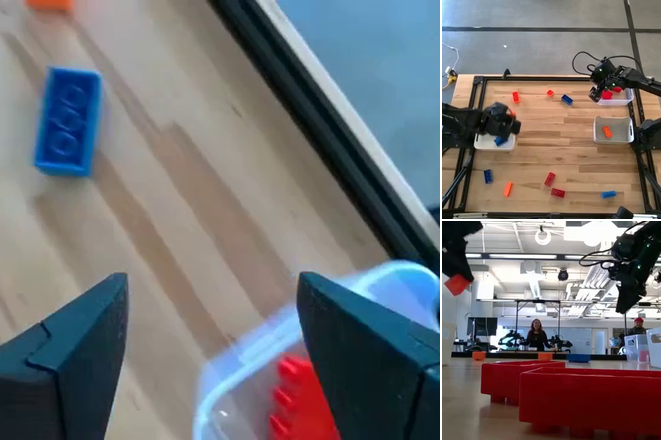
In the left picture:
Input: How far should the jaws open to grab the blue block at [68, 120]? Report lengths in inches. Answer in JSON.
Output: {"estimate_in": 1.4}
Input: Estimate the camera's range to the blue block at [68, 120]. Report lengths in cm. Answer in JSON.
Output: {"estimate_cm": 25.0}
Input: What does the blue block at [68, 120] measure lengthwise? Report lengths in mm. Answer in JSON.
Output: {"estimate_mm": 68}
